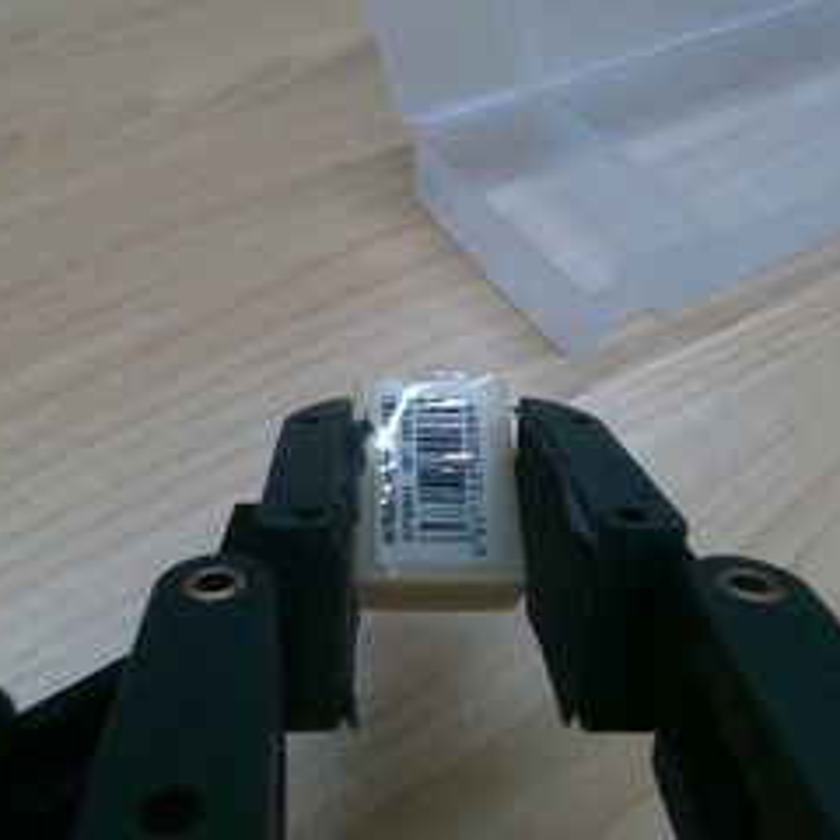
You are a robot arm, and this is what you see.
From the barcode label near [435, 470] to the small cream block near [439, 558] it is 1.3 cm.
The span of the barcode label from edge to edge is 1.5 cm.
